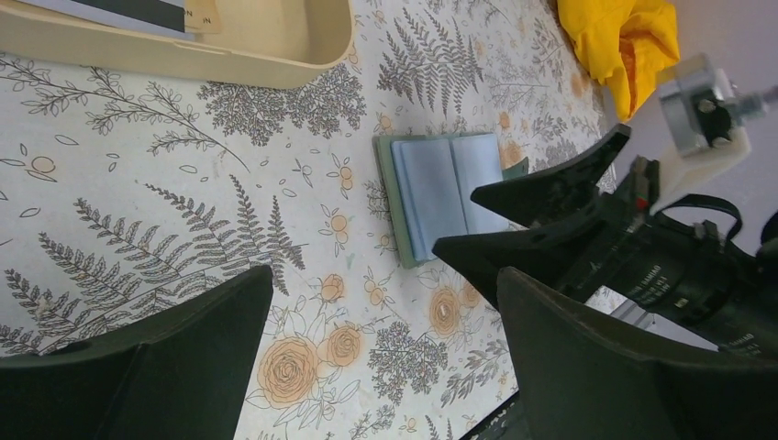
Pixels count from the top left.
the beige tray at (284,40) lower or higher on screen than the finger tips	higher
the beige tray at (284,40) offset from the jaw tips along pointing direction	16.7 cm
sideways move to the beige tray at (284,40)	6.5 cm to the left
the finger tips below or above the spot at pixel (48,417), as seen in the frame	above
